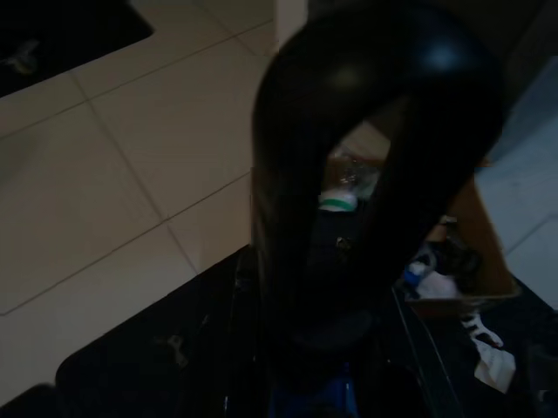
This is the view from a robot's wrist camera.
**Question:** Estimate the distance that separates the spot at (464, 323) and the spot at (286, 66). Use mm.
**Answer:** approximately 566mm

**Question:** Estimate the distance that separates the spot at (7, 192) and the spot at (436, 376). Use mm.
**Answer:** approximately 1018mm

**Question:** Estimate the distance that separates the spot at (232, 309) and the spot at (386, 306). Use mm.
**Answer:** approximately 31mm

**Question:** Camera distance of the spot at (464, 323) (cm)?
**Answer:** approximately 50.9cm

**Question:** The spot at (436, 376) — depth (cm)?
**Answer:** approximately 6.1cm

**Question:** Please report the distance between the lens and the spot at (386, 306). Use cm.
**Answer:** approximately 7.1cm

